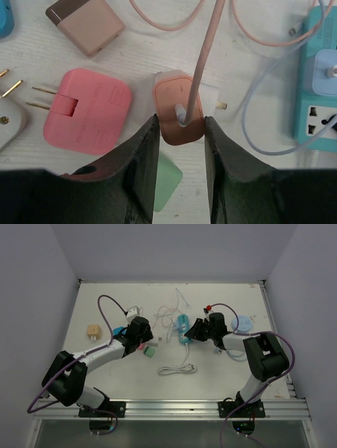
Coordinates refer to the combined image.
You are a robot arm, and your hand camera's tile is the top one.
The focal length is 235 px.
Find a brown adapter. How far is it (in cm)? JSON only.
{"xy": [85, 17], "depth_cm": 17.7}
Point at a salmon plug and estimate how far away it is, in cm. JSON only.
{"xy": [175, 98], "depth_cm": 13.6}
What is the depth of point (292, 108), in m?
0.284
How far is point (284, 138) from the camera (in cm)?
28.0
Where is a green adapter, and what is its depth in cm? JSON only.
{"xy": [165, 181], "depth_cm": 19.9}
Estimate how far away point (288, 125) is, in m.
0.282
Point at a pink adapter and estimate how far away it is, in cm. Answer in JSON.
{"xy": [87, 110], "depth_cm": 18.5}
